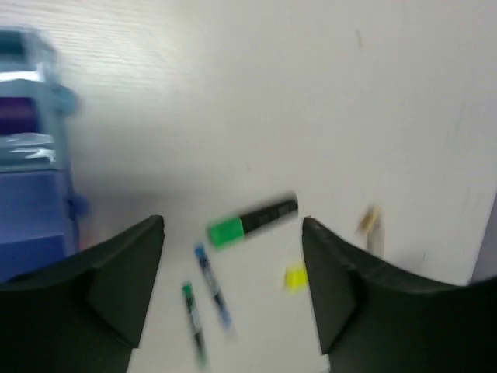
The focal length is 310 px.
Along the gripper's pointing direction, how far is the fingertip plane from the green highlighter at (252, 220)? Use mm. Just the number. 94
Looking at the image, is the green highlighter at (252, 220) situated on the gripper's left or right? right
